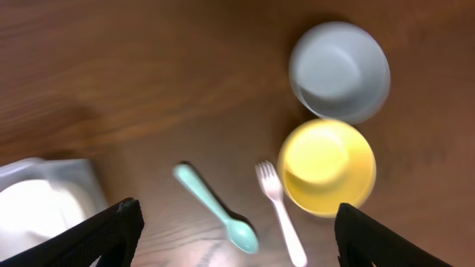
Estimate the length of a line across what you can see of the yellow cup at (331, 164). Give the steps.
Physical size ≈ 11.9 cm
Opposite edges: (282, 185), (370, 148)
Size in the image = sqrt((370 - 282)^2 + (185 - 148)^2) = 95 px
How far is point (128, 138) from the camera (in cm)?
34.4
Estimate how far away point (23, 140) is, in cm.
34.4
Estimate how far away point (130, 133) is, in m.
0.344
